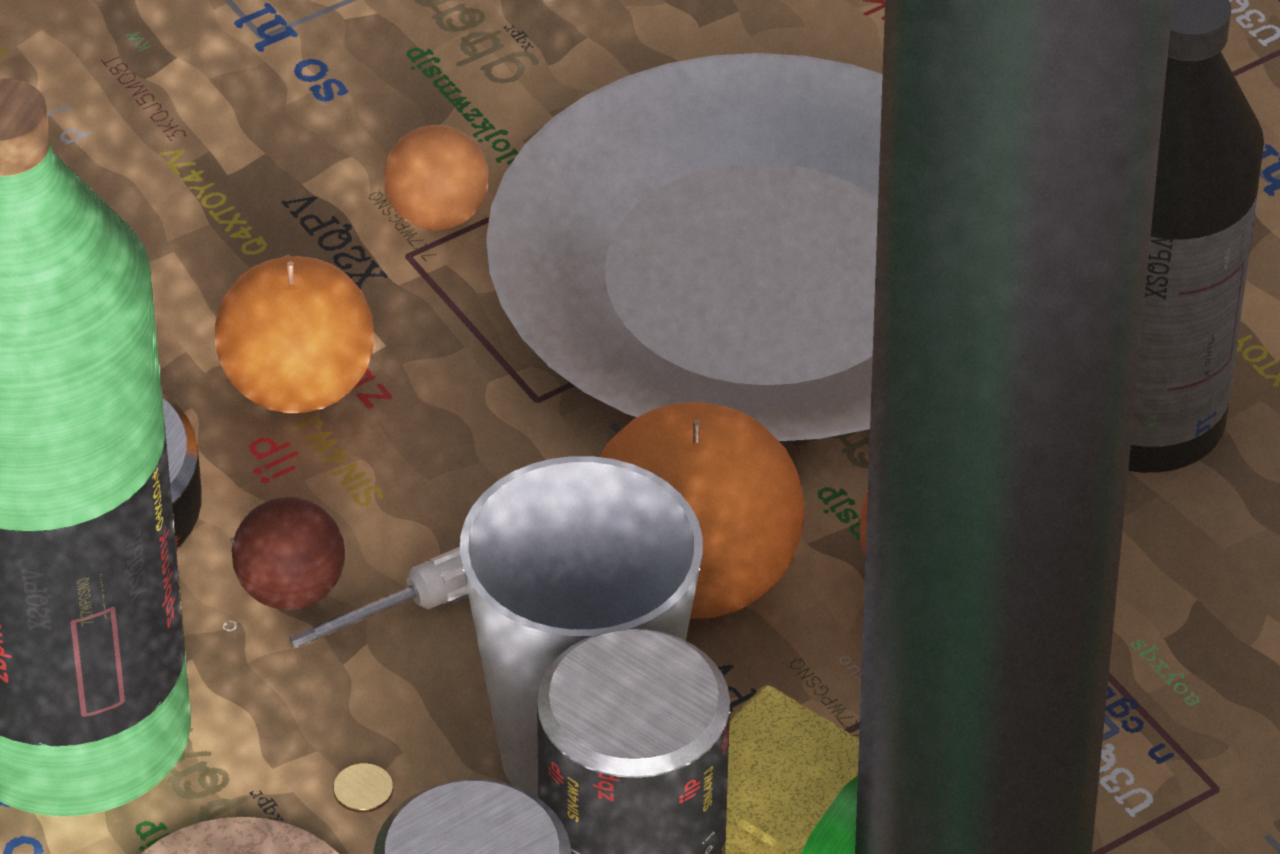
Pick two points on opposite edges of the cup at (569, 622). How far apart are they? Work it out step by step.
Actual size ≈ 7.9 cm
Opposite edges: (478, 641), (693, 598)
Size in the image = sqrt((693 - 478)^2 + (641 - 598)^2) = 219 px
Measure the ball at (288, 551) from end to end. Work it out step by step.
Actual size ≈ 4.2 cm
Opposite edges: (288, 497), (288, 609)
Size in the image = 609 - 497 = 112 px
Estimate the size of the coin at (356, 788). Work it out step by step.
Actual size ≈ 2.2 cm
Opposite edges: (333, 788), (392, 788)
Size in the image = 392 - 333 = 59 px
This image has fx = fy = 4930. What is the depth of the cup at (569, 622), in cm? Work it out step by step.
Distance = focal length * actual size / size in the image = 4930 * 7.9 / 219 = 177.8 cm
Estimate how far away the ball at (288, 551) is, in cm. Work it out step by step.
Distance = focal length * actual size / size in the image = 4930 * 4.2 / 112 = 184.9 cm
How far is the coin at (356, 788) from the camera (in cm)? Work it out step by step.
Distance = focal length * actual size / size in the image = 4930 * 2.2 / 59 = 183.8 cm
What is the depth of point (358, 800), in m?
1.808
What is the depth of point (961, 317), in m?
1.325
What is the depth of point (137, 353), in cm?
166.5
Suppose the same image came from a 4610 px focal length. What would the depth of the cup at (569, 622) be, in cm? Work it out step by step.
Distance = focal length * actual size / size in the image = 4610 * 7.9 / 219 = 166.3 cm
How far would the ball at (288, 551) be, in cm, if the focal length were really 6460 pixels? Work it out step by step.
Distance = focal length * actual size / size in the image = 6460 * 4.2 / 112 = 242.2 cm
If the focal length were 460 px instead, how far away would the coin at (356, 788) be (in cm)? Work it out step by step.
Distance = focal length * actual size / size in the image = 460 * 2.2 / 59 = 17.2 cm
